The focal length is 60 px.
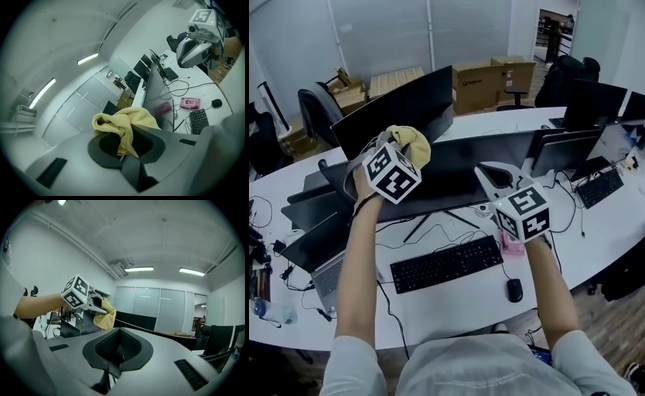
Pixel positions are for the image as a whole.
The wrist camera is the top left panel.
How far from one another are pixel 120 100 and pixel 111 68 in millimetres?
2541

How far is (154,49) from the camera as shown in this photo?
215.8 centimetres

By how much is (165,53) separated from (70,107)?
3.911 m

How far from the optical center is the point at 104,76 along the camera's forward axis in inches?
123.39

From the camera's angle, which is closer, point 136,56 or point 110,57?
point 136,56

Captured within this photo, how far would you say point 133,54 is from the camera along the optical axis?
8.992 ft

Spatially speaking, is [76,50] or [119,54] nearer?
[76,50]

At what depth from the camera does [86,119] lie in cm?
198.4

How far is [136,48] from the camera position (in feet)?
7.960

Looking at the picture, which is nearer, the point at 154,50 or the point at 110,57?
the point at 154,50

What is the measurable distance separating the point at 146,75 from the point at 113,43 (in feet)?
10.487

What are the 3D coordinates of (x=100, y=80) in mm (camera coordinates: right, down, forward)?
(-1204, -896, 2896)

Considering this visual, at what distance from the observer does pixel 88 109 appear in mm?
2149

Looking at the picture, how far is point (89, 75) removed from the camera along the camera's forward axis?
2.622 meters

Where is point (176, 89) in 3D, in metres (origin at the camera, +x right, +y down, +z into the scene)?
(0.629, -0.089, 0.532)

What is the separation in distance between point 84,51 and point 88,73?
1.252 metres

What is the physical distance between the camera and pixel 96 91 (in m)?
2.620
